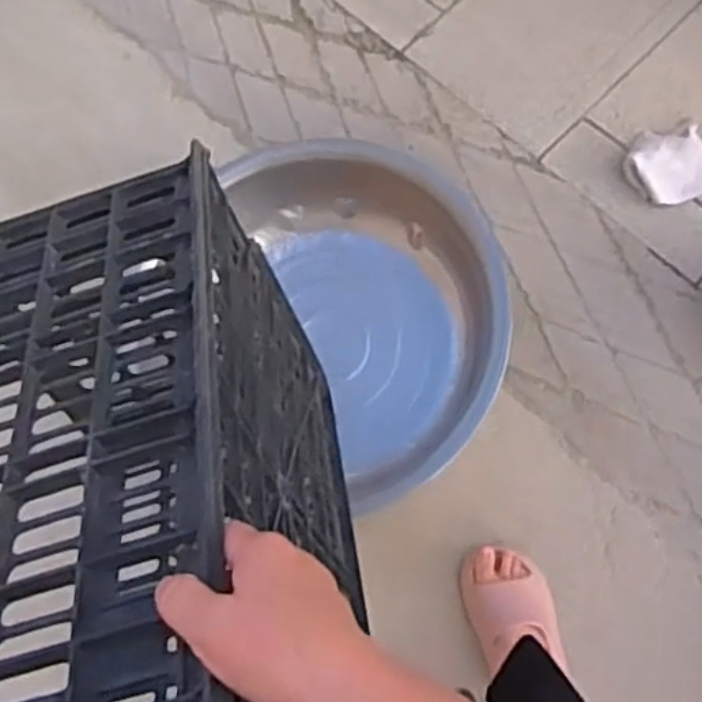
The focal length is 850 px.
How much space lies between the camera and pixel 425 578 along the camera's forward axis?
1.268 meters

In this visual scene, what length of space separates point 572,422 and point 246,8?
0.962 m

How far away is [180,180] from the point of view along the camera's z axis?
644 millimetres

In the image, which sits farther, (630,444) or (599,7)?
(599,7)

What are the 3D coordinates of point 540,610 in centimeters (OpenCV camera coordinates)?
(26.7, 36.3, 121.9)

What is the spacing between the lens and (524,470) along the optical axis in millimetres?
1304

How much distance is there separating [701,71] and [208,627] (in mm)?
1366

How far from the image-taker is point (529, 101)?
56.19 inches

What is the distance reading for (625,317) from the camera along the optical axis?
4.290 feet

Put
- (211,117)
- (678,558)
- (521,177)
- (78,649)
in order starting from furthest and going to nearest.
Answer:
(211,117) → (521,177) → (678,558) → (78,649)

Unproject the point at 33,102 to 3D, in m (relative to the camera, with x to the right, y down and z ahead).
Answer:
(-0.670, -0.523, 1.768)

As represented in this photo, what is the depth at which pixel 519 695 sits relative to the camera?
1.009 m

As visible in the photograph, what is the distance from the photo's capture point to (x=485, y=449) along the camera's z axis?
131.5 centimetres

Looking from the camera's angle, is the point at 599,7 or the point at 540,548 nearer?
the point at 540,548

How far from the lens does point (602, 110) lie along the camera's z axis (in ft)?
4.597

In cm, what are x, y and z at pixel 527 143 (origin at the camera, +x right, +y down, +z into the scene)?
(29.3, -34.5, 140.2)

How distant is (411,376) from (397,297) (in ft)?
0.435

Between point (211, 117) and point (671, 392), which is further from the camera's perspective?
point (211, 117)

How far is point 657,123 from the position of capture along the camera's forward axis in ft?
4.513

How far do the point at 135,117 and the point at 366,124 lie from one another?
48.8cm

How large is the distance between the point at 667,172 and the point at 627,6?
0.349 m

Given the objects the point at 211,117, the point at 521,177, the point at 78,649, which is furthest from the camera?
the point at 211,117

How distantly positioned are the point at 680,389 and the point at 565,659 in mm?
422
